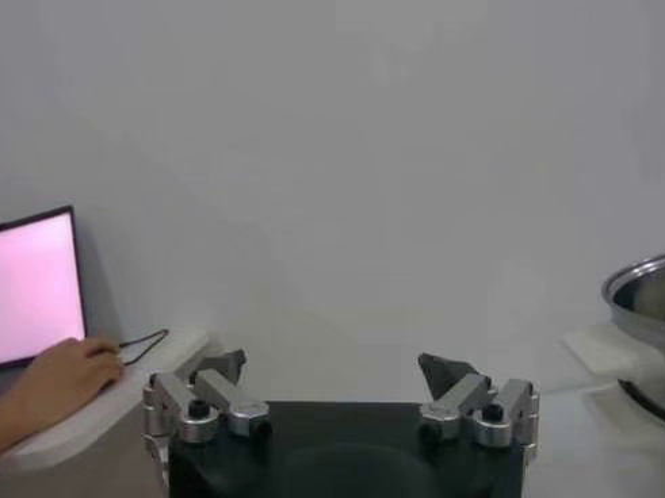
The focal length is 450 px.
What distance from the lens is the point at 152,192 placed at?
703mm

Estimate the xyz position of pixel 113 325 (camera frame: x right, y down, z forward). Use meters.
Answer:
(-0.372, 0.130, 0.739)

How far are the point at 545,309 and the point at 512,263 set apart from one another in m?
0.08

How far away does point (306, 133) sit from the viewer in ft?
2.17

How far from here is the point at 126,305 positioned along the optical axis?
0.73m

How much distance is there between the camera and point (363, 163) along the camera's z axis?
658 millimetres

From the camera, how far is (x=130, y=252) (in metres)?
0.72

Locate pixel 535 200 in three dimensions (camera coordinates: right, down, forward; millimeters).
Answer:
(286, -68, 637)

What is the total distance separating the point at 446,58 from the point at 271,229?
0.35 meters

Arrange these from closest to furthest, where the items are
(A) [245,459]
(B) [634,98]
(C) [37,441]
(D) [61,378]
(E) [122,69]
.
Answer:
(A) [245,459], (C) [37,441], (D) [61,378], (B) [634,98], (E) [122,69]

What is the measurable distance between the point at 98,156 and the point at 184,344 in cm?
33.8

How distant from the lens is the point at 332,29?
63.9 centimetres

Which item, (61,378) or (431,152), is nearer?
(61,378)

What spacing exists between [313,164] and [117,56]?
0.36 m

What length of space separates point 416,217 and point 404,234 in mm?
31

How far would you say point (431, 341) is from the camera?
679 mm

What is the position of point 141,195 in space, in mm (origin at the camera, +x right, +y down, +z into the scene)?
(-308, -86, 706)

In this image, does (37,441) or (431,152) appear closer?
(37,441)

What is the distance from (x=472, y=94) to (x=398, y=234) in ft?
0.73

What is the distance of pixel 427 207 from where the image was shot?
65.6 cm

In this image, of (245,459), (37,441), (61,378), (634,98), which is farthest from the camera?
(634,98)

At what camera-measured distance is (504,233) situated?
0.65 meters
